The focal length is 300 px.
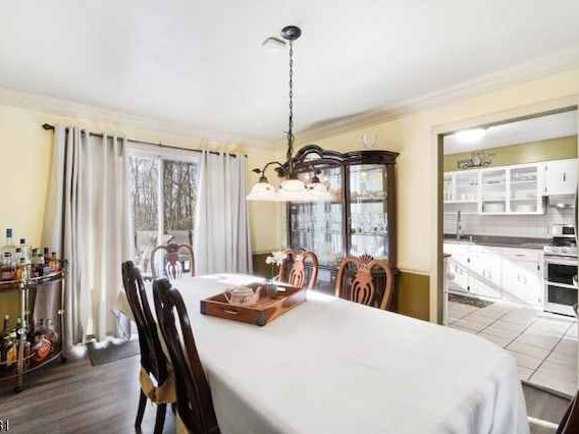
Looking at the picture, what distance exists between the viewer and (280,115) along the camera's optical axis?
3.37 m

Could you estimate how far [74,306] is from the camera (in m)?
2.89

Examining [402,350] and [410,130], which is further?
[410,130]

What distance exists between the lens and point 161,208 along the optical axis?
144 inches

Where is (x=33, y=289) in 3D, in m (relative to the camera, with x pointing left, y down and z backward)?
(2.38, 0.68, -2.75)

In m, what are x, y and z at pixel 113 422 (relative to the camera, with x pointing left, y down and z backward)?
(1.16, 1.36, -1.97)

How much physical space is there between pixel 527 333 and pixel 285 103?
12.2 ft

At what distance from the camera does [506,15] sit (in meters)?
1.71

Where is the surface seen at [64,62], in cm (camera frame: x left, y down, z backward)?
(162, -112, -214)

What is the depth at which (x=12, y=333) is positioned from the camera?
96.2 inches

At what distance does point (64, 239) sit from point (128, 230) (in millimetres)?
575

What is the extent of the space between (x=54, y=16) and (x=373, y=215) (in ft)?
9.75

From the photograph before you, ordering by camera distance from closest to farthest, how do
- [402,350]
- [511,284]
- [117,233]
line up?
[402,350] → [117,233] → [511,284]

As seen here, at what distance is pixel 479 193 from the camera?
526 centimetres

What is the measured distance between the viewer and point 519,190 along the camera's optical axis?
487 cm

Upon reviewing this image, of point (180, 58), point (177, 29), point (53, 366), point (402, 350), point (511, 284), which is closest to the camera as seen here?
point (402, 350)

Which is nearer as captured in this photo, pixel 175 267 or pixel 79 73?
pixel 79 73

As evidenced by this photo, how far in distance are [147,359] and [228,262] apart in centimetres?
220

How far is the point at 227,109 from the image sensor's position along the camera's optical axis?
3159mm

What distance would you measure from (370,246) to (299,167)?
131 centimetres

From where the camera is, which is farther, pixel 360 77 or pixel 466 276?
pixel 466 276

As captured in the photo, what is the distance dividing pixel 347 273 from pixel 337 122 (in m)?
1.76

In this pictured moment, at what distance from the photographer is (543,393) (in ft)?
7.80
